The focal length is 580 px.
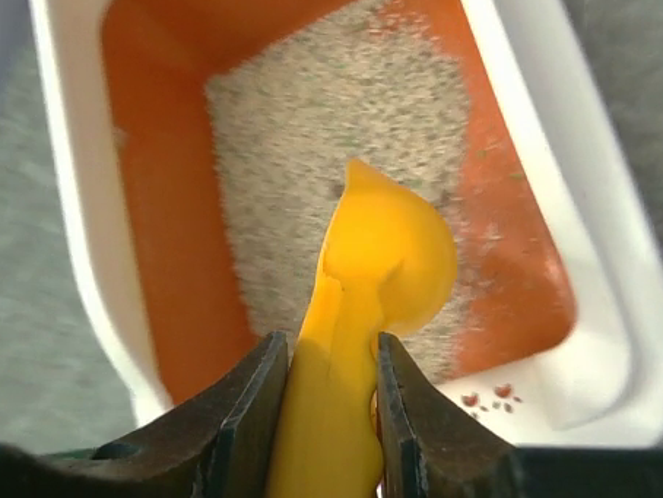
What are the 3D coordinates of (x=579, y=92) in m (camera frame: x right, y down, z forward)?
(0.110, -0.069, 0.253)

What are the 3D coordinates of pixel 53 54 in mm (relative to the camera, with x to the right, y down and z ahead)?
(-157, -109, 332)

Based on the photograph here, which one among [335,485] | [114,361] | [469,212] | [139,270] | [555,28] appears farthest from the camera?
[469,212]

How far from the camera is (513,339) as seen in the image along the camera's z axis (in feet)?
1.15

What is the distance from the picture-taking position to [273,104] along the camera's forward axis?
0.45 meters

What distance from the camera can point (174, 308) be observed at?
0.36 metres

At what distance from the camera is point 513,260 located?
1.177ft

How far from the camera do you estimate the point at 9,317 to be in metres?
0.57

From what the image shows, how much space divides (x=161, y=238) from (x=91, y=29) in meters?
0.14

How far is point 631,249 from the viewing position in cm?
23.4

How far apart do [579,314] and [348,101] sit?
253 mm

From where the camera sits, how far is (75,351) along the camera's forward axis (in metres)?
0.52

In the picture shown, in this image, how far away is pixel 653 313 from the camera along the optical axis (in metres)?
0.23

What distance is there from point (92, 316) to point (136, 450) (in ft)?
0.78

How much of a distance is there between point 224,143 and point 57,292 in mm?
226

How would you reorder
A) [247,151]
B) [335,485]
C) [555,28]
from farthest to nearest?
[247,151] → [555,28] → [335,485]

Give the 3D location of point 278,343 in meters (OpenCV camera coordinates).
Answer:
(-0.012, 0.022, 0.133)

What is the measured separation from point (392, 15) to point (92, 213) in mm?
256

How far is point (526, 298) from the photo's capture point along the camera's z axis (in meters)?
0.35

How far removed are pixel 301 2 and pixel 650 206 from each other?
0.928ft

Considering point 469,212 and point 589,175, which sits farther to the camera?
point 469,212

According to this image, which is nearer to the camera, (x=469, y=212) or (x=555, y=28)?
(x=555, y=28)

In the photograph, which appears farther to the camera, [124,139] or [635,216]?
[124,139]
